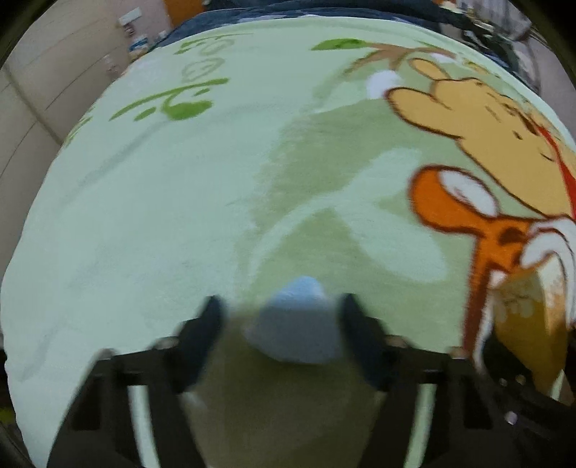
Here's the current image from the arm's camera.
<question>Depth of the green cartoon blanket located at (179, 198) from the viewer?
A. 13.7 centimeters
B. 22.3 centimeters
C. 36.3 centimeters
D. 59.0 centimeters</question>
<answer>A.</answer>
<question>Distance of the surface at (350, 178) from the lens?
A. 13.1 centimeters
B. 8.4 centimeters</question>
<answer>A.</answer>
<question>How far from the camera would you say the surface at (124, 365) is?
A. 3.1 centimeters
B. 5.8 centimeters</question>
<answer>B.</answer>
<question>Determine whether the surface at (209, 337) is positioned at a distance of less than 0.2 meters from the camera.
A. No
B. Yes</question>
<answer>B.</answer>
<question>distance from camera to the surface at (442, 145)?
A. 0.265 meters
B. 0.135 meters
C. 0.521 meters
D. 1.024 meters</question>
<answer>B.</answer>
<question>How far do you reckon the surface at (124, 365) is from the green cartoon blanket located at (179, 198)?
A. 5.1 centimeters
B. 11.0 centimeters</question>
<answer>B.</answer>
